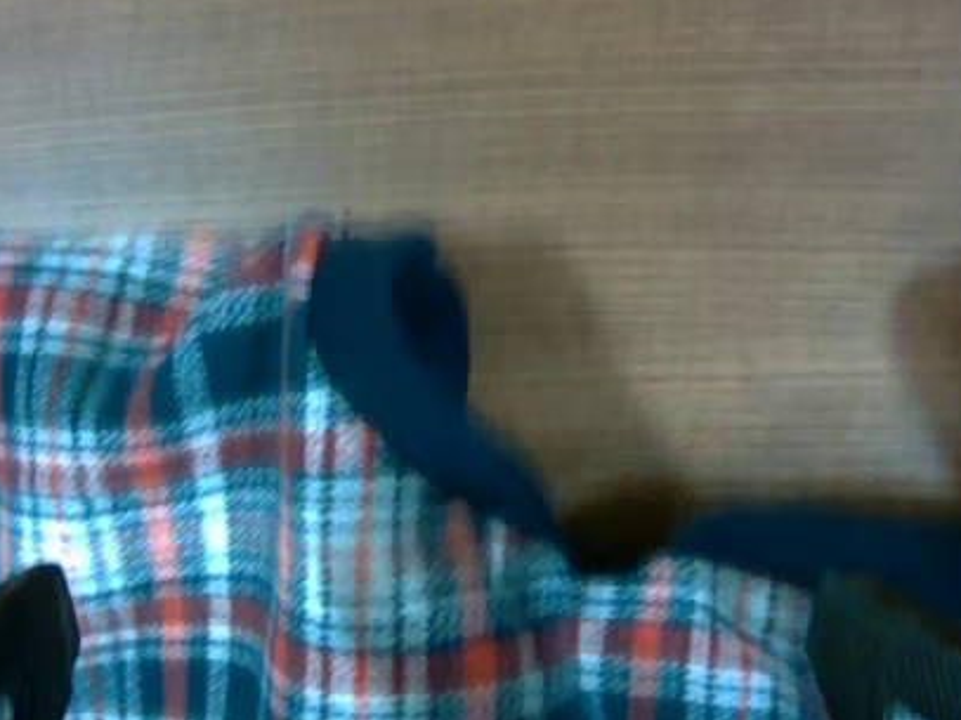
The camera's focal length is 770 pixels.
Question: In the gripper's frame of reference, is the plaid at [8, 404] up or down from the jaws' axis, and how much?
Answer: Down 1.0 in.

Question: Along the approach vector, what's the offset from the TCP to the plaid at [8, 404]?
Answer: Approx. 3.5 in.

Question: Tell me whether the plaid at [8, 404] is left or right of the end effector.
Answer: Left.

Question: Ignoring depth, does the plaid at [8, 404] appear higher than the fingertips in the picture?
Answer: Yes.

